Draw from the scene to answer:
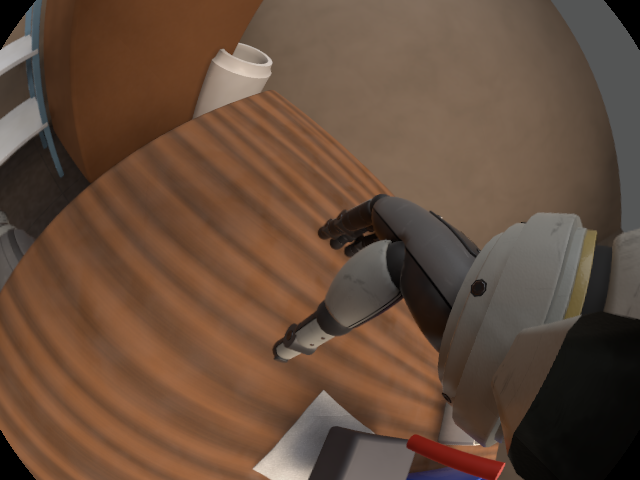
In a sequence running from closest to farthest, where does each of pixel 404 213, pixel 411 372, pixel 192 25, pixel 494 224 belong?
pixel 404 213
pixel 411 372
pixel 192 25
pixel 494 224

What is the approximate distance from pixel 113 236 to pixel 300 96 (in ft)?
5.987

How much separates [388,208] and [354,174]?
0.426 meters

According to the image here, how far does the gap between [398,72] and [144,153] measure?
5.384 feet

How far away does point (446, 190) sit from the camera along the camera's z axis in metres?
1.688

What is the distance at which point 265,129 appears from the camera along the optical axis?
386mm

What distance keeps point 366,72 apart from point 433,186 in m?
1.077

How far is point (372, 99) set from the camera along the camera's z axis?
1413 mm

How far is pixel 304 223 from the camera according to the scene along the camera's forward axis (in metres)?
0.343

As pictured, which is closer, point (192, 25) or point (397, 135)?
point (192, 25)

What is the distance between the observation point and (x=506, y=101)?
983mm

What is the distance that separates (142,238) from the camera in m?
0.193

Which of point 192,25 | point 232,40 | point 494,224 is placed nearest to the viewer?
point 192,25

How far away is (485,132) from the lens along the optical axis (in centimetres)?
122.1

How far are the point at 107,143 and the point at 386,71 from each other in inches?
68.58

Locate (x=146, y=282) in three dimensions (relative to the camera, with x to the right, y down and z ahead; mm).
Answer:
(-179, 44, 180)

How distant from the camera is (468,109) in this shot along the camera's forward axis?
1.172 metres

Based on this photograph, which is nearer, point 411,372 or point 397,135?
point 411,372

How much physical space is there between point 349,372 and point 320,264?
0.163m

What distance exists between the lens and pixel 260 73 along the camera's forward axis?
1014mm

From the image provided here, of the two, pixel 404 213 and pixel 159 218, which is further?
pixel 159 218

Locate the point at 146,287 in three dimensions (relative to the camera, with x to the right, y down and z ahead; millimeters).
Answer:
(-178, 49, 178)

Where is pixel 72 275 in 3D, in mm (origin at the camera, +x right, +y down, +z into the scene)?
(-253, 36, 125)
